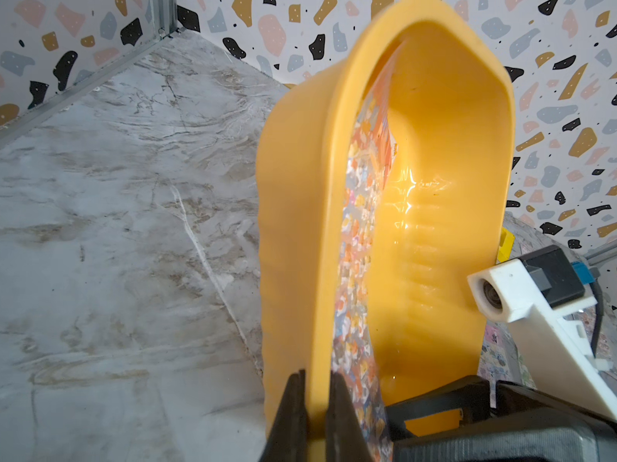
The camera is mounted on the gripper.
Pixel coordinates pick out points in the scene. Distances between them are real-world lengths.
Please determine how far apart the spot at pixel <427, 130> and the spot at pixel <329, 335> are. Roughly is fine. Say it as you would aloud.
Sixteen centimetres
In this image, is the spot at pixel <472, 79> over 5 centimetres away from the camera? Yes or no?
Yes
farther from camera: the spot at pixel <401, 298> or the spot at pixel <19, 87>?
The spot at pixel <19, 87>
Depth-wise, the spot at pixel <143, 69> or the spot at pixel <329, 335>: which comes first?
The spot at pixel <329, 335>
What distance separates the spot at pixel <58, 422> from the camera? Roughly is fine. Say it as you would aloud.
Nineteen centimetres
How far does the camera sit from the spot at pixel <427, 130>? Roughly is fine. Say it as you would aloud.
Eighteen centimetres
